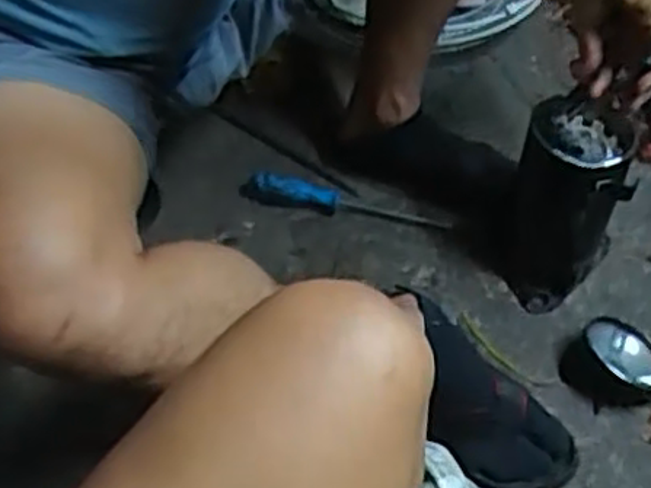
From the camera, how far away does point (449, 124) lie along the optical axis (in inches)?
50.97

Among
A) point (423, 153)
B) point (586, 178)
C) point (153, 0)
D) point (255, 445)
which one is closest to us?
point (255, 445)

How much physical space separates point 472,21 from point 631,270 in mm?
475

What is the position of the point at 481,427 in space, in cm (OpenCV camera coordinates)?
(14.9, 17.5, 87.2)

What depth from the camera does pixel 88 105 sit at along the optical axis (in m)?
0.778

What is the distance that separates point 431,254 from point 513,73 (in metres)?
0.389

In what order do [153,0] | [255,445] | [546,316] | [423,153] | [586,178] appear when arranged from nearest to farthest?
[255,445] → [153,0] → [586,178] → [546,316] → [423,153]

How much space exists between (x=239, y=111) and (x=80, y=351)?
684mm

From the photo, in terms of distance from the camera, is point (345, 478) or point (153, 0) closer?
point (345, 478)

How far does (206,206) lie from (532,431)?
51.9 centimetres

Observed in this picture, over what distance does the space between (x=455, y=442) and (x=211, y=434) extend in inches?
19.14

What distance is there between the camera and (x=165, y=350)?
2.215 ft

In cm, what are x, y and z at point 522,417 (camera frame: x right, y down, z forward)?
(18.8, 16.5, 87.0)

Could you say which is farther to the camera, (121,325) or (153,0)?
(153,0)

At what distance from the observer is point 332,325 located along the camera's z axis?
0.455 metres

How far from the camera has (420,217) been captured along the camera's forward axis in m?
1.173

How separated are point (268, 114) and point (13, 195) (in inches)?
27.13

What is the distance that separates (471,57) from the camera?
4.570ft

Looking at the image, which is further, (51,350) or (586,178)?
(586,178)

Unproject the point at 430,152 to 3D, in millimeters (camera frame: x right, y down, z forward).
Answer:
(134, -114, 1182)

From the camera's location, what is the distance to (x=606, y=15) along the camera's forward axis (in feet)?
3.015

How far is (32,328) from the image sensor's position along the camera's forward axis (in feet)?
2.009

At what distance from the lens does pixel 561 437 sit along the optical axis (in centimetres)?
89.9
